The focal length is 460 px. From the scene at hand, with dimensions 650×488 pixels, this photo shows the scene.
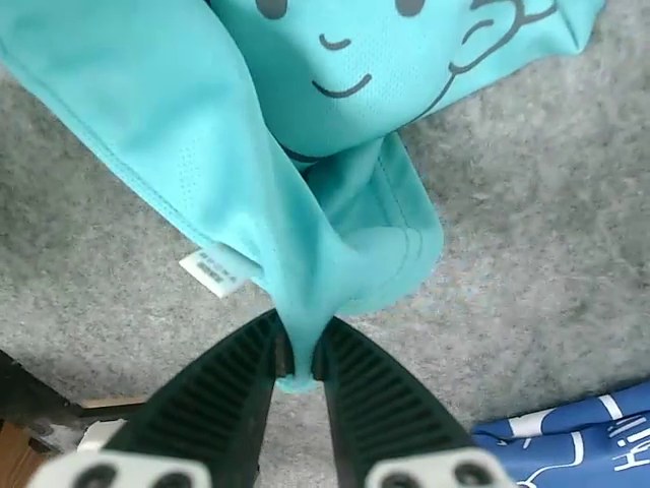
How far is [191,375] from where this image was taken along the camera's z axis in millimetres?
98

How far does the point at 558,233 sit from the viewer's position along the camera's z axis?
20.5 centimetres

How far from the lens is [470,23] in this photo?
0.15 meters

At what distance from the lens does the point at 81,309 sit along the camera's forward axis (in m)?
0.23

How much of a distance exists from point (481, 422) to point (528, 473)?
3.4cm

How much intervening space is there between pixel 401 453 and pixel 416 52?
12.4cm

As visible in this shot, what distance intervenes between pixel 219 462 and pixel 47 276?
189mm

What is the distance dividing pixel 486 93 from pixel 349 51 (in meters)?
0.06

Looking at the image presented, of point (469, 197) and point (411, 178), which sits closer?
point (411, 178)

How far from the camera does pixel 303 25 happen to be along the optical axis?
151mm

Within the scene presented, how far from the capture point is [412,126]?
7.30 inches

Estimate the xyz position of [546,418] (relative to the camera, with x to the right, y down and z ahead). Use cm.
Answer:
(11.3, 9.2, 24.5)

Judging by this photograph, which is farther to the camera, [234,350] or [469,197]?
[469,197]

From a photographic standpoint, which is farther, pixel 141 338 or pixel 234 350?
pixel 141 338

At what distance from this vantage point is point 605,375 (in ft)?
0.79

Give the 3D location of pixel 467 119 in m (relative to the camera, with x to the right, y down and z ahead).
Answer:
(0.053, -0.050, 0.183)

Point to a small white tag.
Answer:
[215, 268]

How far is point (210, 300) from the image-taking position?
22.7 centimetres
